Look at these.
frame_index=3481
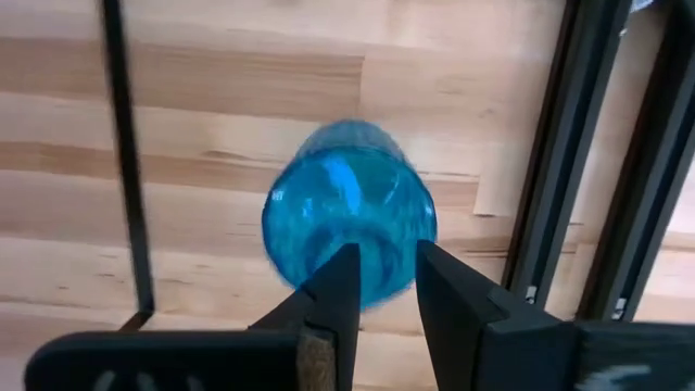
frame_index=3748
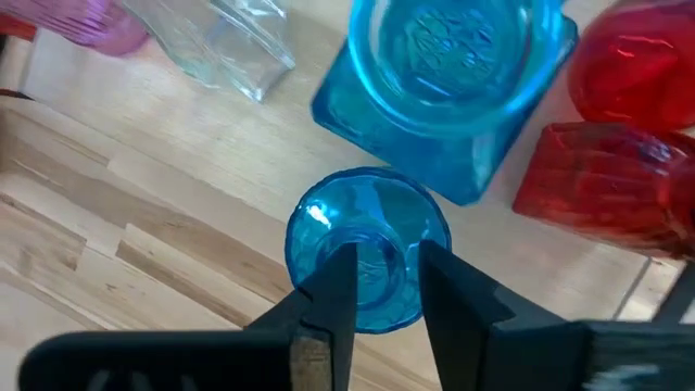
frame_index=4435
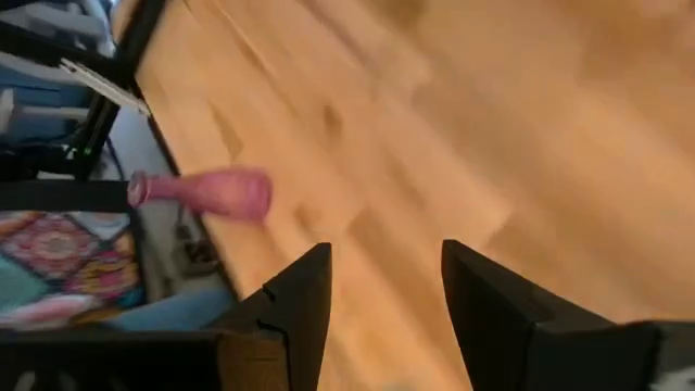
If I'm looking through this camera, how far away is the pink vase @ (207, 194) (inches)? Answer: 15.3 inches.
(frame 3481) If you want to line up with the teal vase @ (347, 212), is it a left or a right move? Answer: Left.
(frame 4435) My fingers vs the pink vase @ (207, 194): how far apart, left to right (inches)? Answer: 6.9 inches left.
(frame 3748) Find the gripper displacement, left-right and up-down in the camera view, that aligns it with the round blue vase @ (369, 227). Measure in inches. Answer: 0.2 inches left, 0.3 inches up.
